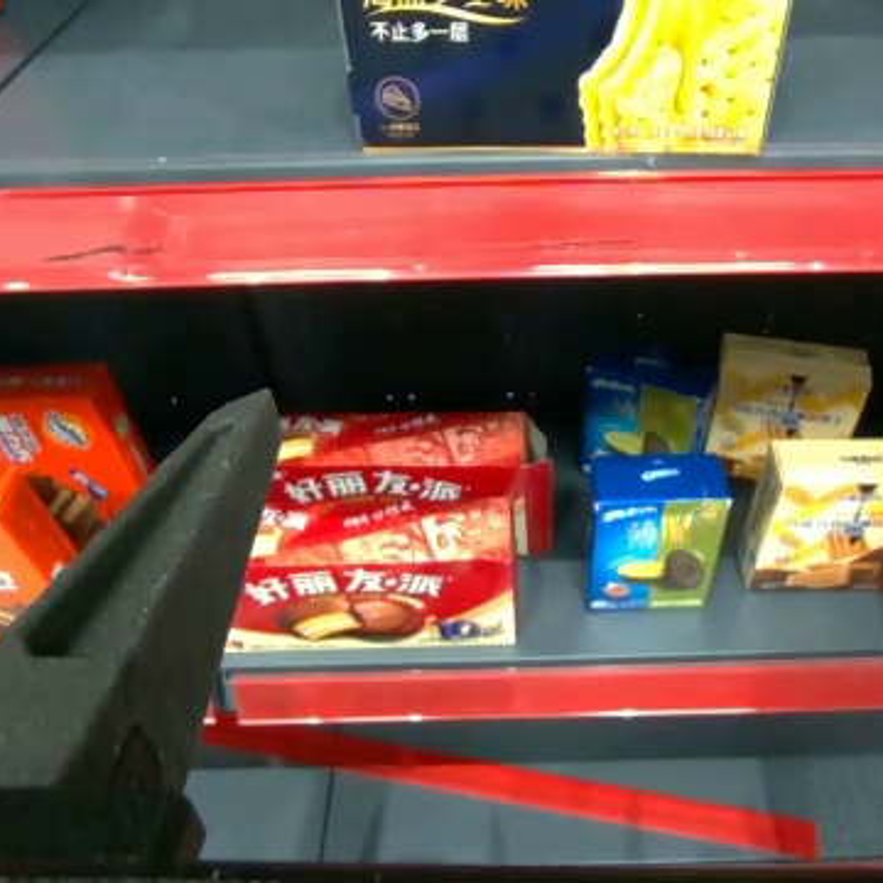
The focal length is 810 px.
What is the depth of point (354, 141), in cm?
33.3
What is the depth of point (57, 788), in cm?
6.4
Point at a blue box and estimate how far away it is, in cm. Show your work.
Pixel: (663, 494)
Edge pixels: (594, 532), (724, 532)
Size in pixels = 724 − 594 = 130 px
Actual size ≈ 9.7 cm
Distance from the camera = focal length × actual size ÷ size in pixels = 810 × 9.7 ÷ 130 = 60.4 cm
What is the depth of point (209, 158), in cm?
32.3
